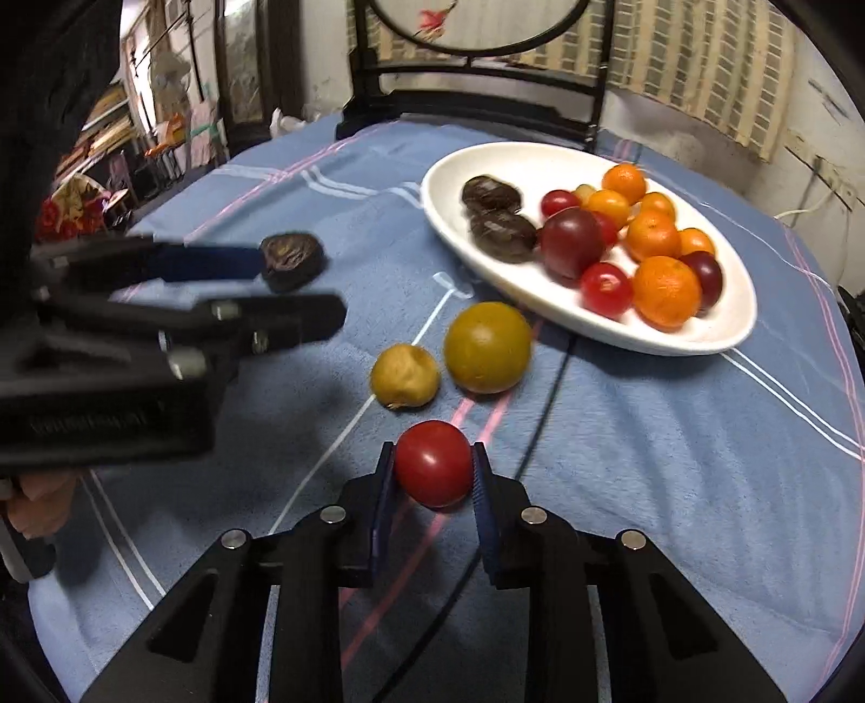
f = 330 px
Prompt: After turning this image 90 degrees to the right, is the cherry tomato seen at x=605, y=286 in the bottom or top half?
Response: Bottom

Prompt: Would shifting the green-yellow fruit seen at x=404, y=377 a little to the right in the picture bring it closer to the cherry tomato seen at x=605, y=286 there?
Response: Yes

